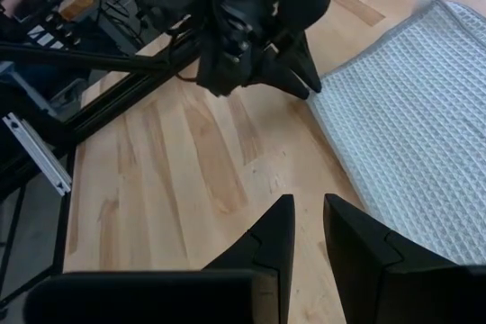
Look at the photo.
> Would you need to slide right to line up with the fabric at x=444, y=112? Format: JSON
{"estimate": true}
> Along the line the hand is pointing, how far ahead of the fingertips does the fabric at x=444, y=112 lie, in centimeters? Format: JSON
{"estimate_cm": 17.8}
